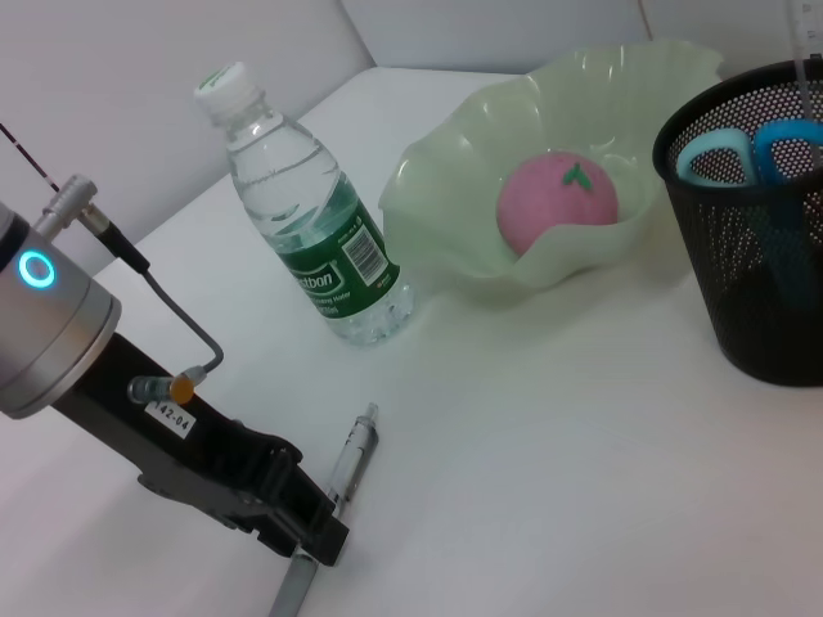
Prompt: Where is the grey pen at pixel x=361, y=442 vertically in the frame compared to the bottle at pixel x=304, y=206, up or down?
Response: down

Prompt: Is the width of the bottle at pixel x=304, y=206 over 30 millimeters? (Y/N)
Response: Y

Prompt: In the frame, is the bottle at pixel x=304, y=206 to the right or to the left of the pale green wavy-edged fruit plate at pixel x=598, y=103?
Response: left

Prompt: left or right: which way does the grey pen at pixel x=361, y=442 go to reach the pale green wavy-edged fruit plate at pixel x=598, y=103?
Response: right

